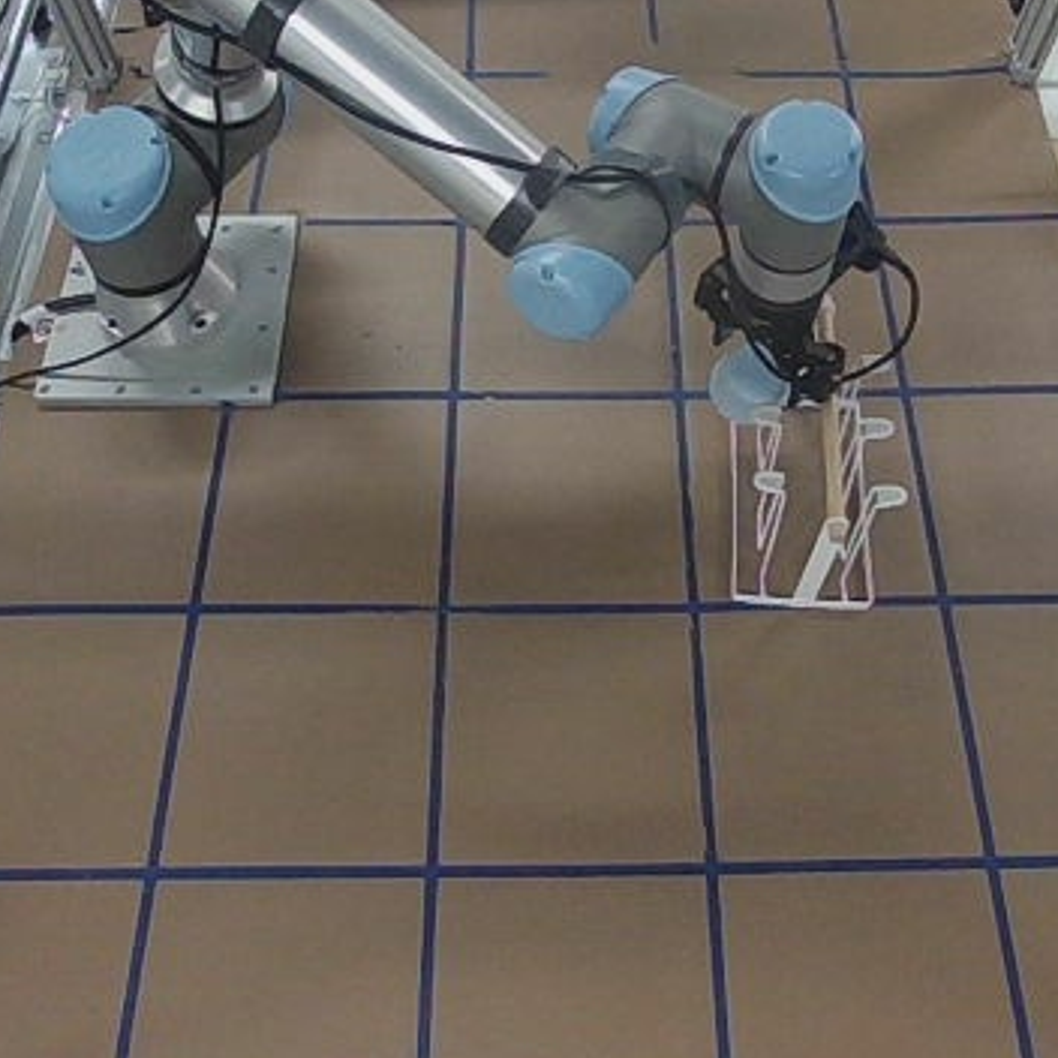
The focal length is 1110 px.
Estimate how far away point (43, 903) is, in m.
0.93
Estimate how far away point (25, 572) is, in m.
1.08
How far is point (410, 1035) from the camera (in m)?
0.88
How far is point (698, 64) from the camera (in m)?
1.43
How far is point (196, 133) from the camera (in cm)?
107.1
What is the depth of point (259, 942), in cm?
92.0
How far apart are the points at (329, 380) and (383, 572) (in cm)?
23.5
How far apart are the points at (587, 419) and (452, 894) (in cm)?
48.4
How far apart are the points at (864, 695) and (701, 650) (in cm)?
15.2
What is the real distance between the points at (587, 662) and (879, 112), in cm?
79.8
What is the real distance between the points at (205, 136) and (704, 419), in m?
0.57
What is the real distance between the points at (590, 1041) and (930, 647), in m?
0.46
